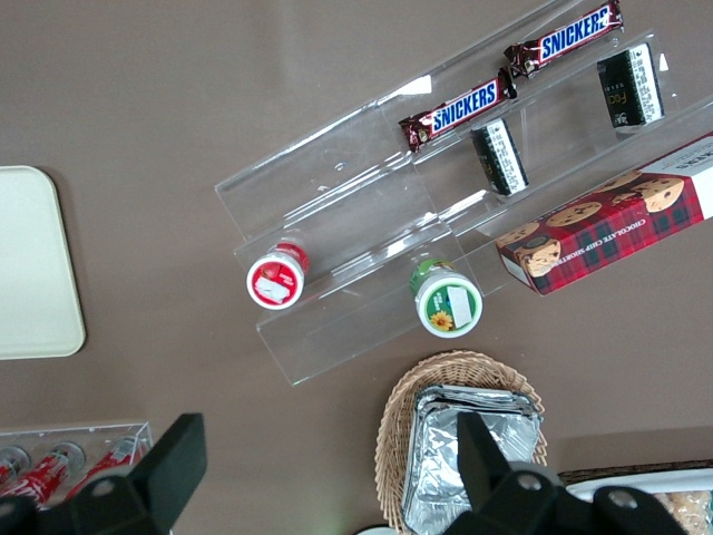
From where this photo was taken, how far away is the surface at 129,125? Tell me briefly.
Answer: 54.7 centimetres.
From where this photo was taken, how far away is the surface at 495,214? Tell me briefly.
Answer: 55.7 centimetres.
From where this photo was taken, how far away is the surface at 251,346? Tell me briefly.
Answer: 61.8 centimetres.
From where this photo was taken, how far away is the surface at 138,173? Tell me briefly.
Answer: 56.0 centimetres.
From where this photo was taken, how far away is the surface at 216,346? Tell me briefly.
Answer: 61.8 centimetres.
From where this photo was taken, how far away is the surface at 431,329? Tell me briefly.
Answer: 38.6 centimetres.
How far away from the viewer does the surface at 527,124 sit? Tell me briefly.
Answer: About 55.6 centimetres.
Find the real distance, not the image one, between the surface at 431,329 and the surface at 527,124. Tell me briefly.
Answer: Around 32.3 centimetres, point to point.
